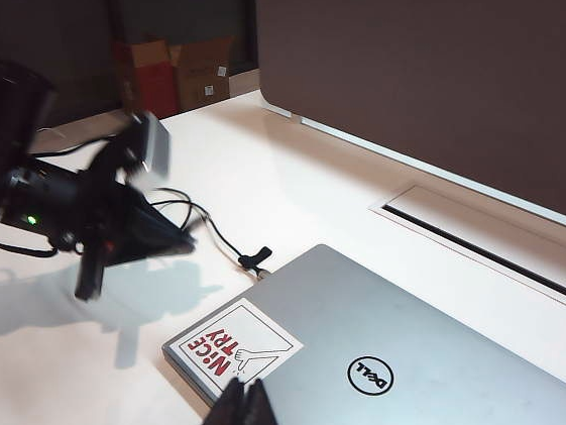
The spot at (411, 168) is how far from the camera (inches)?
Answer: 30.5
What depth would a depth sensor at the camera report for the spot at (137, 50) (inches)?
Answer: 107.5
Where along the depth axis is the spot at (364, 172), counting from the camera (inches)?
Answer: 30.0
